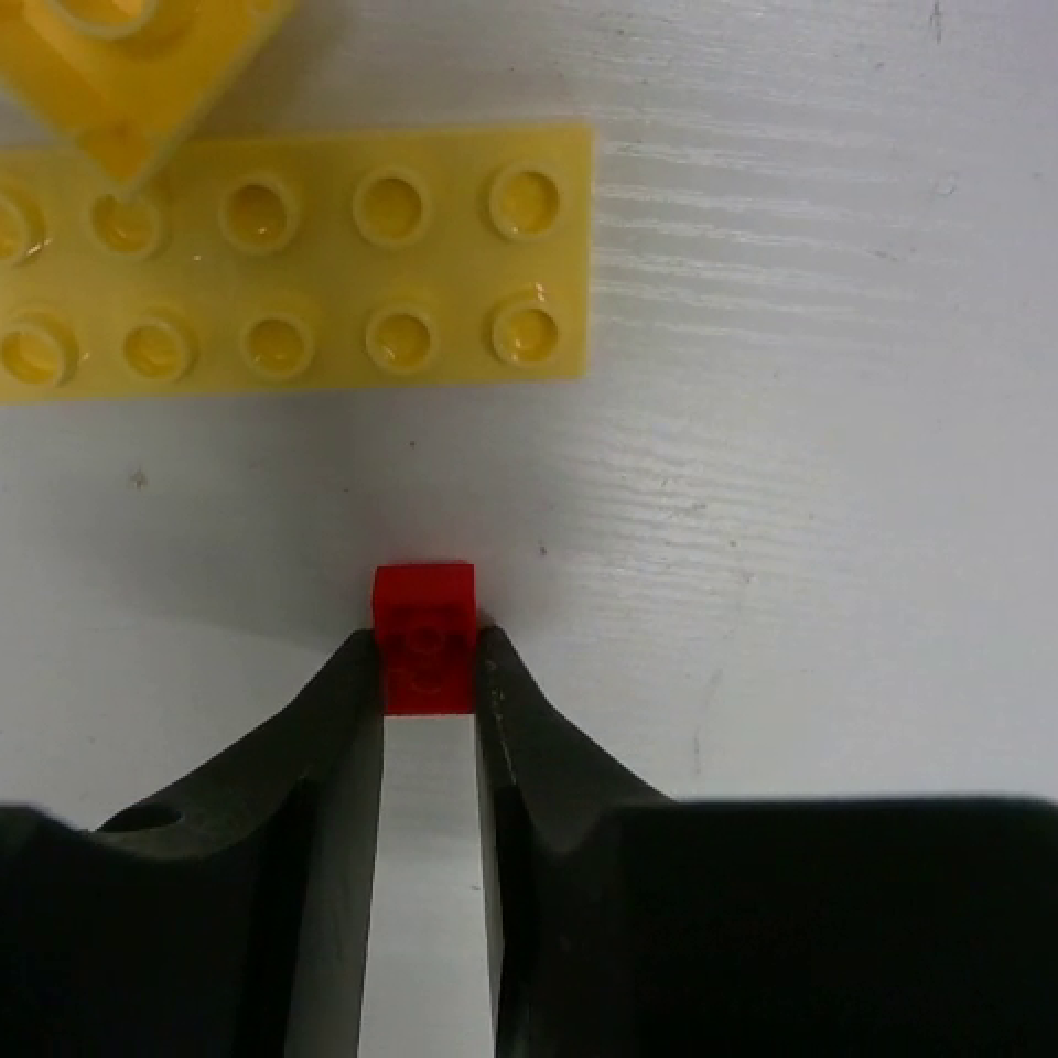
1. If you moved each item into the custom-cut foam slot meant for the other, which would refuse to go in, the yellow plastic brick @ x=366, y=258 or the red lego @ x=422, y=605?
the yellow plastic brick
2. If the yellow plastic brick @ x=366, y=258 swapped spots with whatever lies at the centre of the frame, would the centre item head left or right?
left
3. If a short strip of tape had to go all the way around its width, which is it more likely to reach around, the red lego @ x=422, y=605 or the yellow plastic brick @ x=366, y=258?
the red lego
